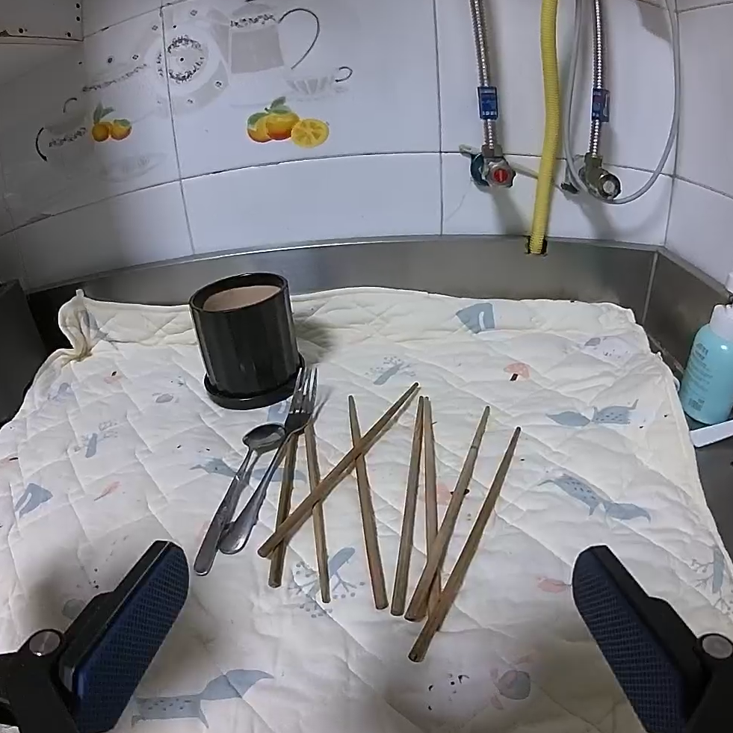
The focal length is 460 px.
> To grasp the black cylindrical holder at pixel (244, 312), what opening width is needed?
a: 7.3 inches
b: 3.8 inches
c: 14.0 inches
b: 3.8 inches
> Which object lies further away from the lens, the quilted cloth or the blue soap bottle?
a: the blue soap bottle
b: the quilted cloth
a: the blue soap bottle
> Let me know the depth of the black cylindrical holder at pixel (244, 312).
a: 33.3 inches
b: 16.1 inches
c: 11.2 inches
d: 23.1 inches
b: 16.1 inches
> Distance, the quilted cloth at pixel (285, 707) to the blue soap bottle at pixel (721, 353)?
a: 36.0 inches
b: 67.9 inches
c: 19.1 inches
c: 19.1 inches
